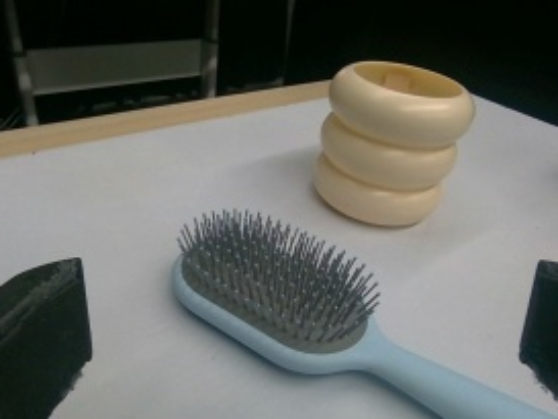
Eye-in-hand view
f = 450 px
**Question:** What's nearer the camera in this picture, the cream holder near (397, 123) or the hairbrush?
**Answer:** Of the cream holder near (397, 123) and the hairbrush, the lower depth value goes to the hairbrush.

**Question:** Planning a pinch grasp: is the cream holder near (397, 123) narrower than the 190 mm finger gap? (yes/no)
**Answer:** yes

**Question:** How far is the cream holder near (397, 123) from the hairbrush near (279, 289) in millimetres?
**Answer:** The Euclidean distance from the cream holder near (397, 123) to the hairbrush near (279, 289) measures 140 mm.

